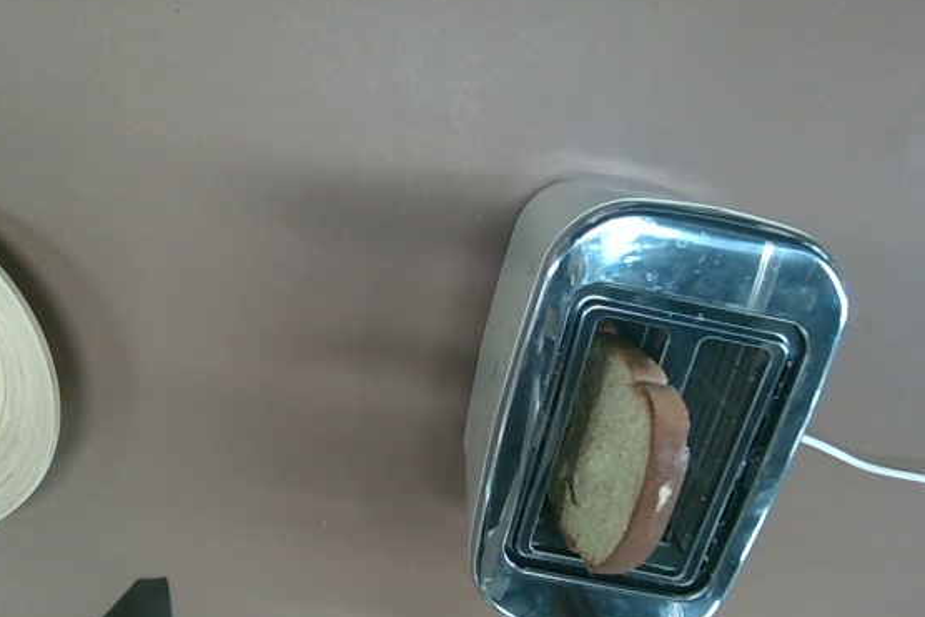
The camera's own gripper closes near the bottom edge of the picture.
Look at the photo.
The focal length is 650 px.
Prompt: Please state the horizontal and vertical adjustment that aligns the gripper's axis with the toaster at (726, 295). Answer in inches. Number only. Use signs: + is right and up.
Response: (6.4, 3.0)

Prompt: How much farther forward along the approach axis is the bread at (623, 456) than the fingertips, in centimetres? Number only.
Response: 14.1

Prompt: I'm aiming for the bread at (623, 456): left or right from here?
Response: right

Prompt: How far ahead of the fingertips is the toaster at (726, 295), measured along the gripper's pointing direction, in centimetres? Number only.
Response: 15.0

